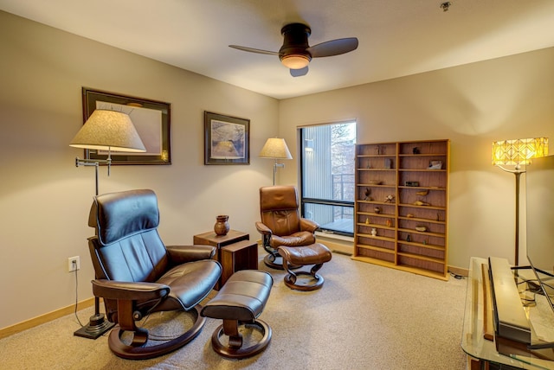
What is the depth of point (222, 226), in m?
3.062
